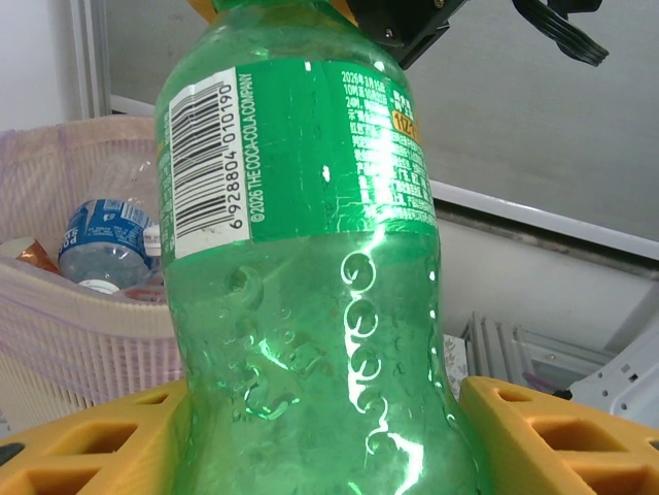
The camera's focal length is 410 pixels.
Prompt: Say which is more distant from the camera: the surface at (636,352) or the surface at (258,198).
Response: surface at (636,352)

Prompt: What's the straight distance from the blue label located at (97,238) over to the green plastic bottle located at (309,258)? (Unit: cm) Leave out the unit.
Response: 27.2

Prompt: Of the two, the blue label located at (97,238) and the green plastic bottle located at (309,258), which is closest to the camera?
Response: green plastic bottle

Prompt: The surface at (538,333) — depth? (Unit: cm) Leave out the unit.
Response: 77.5

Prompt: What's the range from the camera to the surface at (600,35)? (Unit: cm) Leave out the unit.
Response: 53.5

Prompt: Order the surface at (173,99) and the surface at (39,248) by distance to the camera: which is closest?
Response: surface at (173,99)

